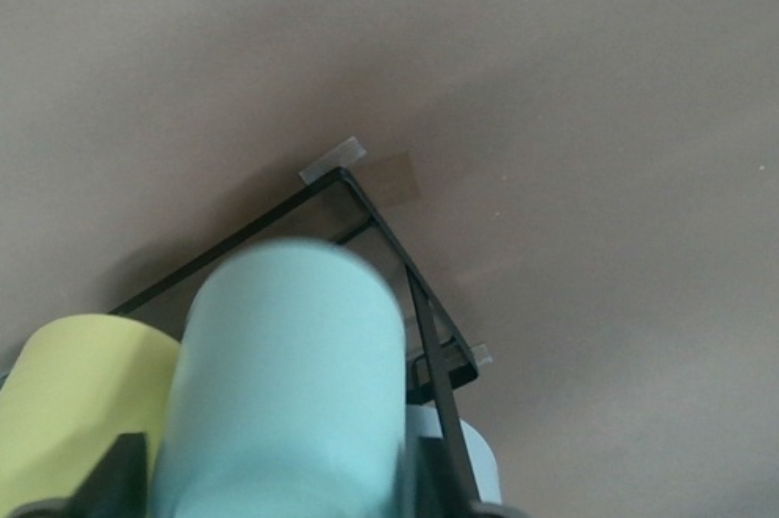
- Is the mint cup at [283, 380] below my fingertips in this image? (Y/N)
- N
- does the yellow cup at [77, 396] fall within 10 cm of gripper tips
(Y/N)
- Y
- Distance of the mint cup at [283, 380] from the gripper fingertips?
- 1.4 in
